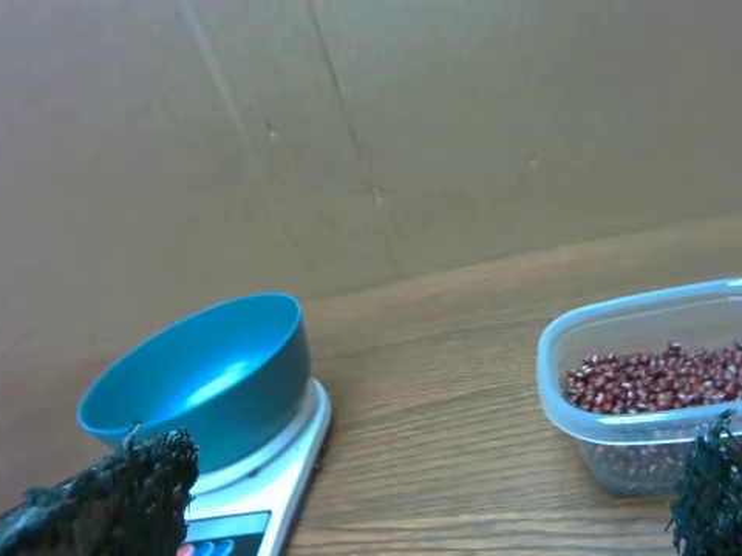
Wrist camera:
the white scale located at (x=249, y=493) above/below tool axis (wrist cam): down by 20.8 centimetres
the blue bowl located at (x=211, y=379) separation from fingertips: 41.5 centimetres
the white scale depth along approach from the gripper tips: 17.8 centimetres
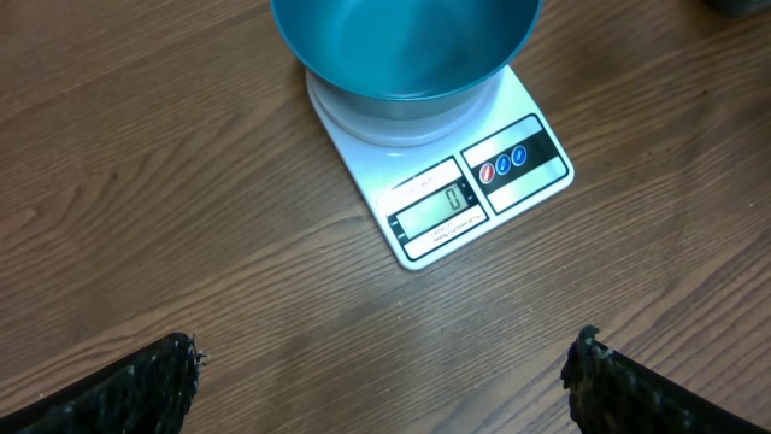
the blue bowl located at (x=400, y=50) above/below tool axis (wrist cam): up by 5.6 centimetres
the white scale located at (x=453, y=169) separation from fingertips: 21.7 centimetres
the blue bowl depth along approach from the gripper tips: 24.9 centimetres
